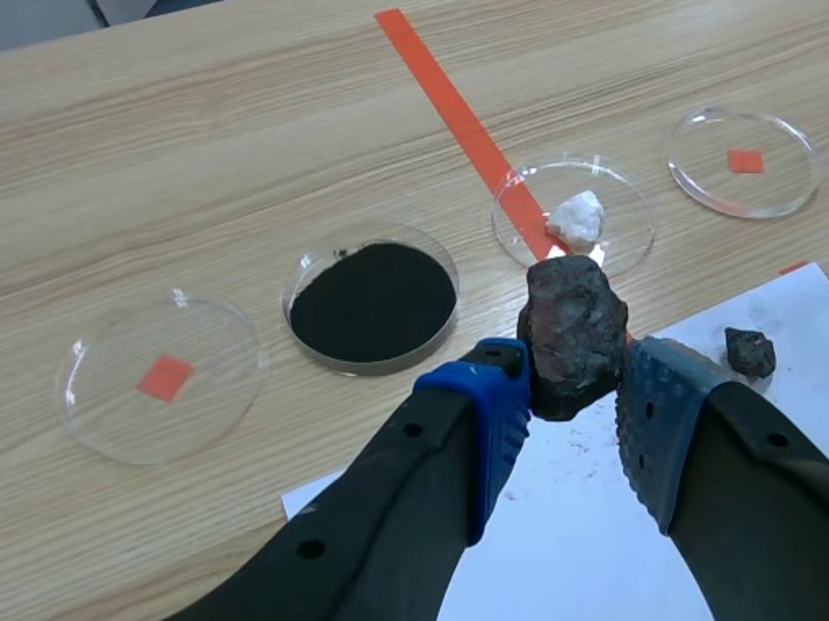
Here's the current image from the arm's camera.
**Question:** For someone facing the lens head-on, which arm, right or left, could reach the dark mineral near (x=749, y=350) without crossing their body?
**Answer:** Left.

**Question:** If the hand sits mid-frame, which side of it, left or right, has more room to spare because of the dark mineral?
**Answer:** Left.

